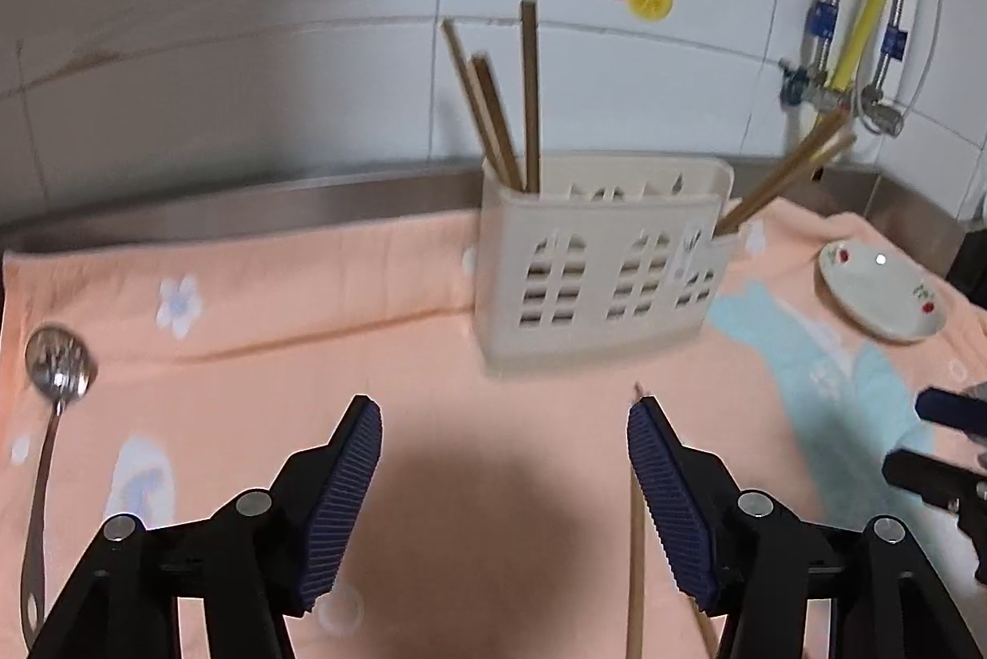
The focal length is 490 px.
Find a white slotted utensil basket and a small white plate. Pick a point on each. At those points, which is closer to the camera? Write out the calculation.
White slotted utensil basket: pixel (603, 263), depth ~ 30.2 cm
Small white plate: pixel (887, 292), depth ~ 46.6 cm
Depths: 30.2 < 46.6
Closer to the camera: white slotted utensil basket
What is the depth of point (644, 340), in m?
0.362
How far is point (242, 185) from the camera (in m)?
0.313
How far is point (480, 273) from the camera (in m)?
0.345
